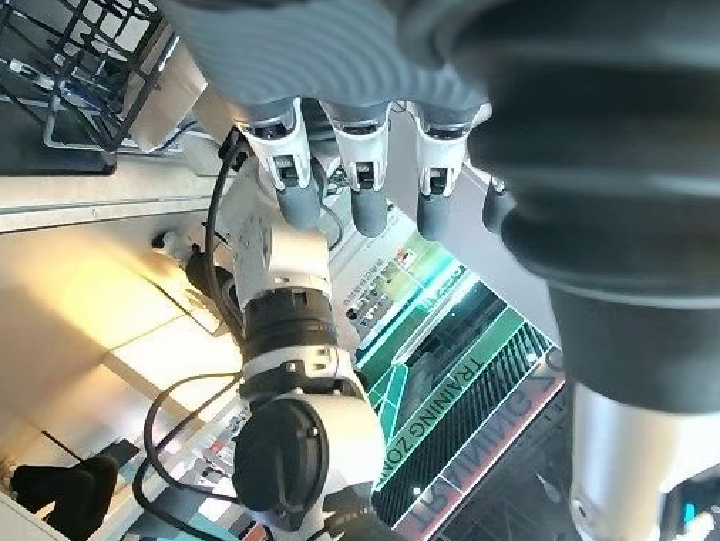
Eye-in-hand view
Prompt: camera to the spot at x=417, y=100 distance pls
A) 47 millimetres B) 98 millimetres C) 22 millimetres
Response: B)

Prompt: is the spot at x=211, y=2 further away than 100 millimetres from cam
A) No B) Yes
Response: A)

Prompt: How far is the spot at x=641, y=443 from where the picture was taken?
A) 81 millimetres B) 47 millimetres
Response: A)

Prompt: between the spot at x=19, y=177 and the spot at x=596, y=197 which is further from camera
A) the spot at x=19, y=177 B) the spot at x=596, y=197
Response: A)

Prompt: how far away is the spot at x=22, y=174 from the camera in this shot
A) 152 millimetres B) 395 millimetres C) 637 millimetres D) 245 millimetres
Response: B)

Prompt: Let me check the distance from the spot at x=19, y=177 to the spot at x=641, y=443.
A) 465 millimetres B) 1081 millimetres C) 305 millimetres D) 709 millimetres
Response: A)

